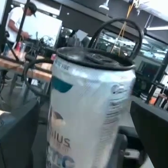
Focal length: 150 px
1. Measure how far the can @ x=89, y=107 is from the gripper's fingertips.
1.1 cm
